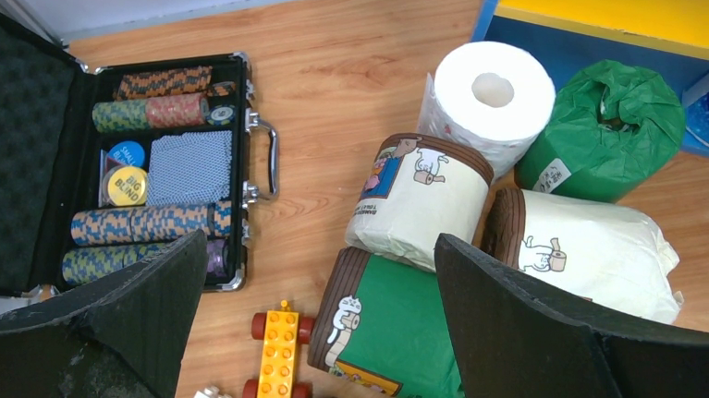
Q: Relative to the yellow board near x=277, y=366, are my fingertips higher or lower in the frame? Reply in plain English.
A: The fingertips are higher in the frame.
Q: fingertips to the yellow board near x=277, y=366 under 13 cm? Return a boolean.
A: False
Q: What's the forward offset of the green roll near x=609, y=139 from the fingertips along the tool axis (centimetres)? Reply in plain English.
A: 16.7 cm along the approach axis.
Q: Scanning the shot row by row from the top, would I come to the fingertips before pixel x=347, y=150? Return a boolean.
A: False.
